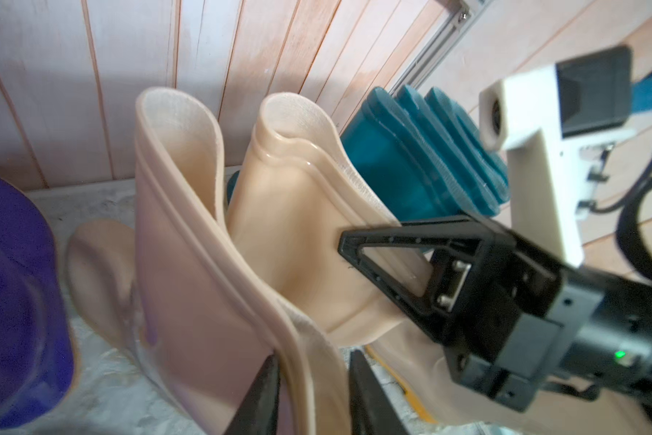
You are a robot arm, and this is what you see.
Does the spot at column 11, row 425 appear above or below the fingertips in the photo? Below.
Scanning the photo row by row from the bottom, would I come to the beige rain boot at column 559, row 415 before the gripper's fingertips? Yes.
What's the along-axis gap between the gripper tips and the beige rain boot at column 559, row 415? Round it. 3 inches.
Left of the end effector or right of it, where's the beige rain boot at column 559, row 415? Right.
